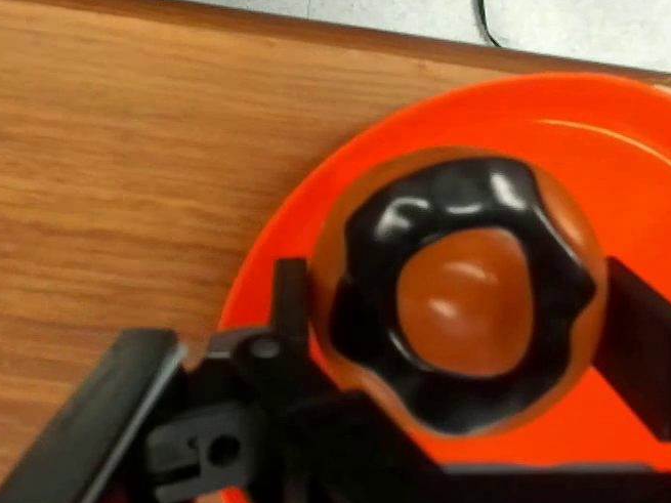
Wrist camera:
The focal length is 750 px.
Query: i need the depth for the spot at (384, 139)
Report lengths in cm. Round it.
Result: Around 19 cm.
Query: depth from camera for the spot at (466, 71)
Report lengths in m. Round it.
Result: Around 0.22 m.
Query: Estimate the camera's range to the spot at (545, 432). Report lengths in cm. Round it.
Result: Around 23 cm.
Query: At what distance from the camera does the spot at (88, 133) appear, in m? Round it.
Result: Around 0.21 m.
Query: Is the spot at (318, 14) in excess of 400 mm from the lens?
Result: Yes.
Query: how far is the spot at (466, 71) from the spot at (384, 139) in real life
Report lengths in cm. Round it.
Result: Around 4 cm.
